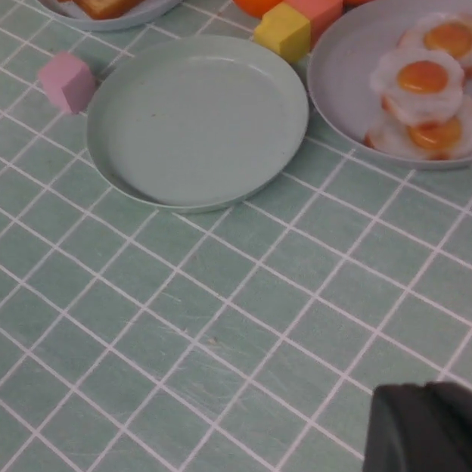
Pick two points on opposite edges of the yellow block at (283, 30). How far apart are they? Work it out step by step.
Real size ≈ 4.7 cm
Edges: (262, 17), (309, 46)
Apparent size = √((309 − 262)² + (46 − 17)²) = 55 px
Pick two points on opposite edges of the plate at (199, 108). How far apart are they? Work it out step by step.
Real size ≈ 18.4 cm
Edges: (87, 124), (306, 124)
Apparent size = 306 − 87 = 219 px
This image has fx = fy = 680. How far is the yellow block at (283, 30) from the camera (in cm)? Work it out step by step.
Distance from the camera = focal length × real size / apparent size = 680 × 4.7 / 55 = 58.1 cm
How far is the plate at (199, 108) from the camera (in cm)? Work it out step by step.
Distance from the camera = focal length × real size / apparent size = 680 × 18.4 / 219 = 57.1 cm
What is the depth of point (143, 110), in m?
0.604
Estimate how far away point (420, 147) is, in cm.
52.5
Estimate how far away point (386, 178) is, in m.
0.530
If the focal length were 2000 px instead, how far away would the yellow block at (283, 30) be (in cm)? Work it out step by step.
Distance from the camera = focal length × real size / apparent size = 2000 × 4.7 / 55 = 170.9 cm
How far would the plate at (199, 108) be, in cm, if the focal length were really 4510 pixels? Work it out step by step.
Distance from the camera = focal length × real size / apparent size = 4510 × 18.4 / 219 = 378.9 cm
